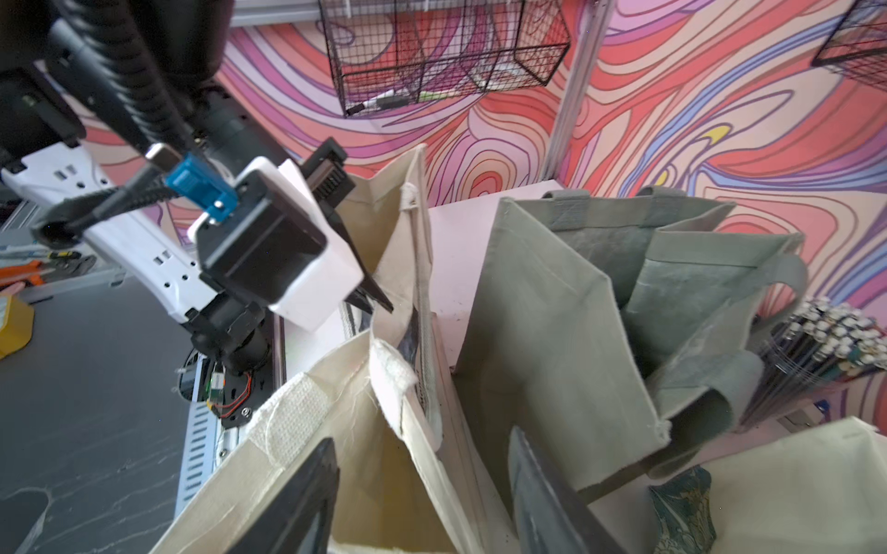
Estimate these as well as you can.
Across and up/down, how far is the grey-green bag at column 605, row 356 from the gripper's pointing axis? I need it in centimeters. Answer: 11.9 centimetres right; 5.3 centimetres down
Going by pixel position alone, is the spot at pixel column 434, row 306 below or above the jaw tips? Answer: above
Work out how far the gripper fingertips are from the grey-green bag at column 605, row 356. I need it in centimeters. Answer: roughly 16.8 centimetres
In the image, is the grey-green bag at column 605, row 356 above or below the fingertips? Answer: above
